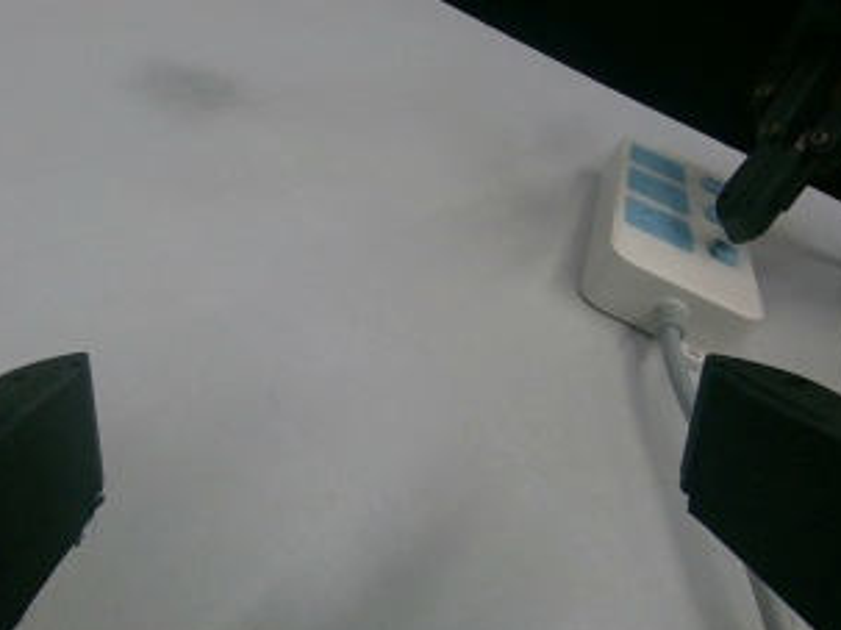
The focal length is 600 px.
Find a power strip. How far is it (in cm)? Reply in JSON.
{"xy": [661, 256], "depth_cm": 26.6}
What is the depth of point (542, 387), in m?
0.228
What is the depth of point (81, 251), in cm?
21.6
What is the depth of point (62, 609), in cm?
13.4
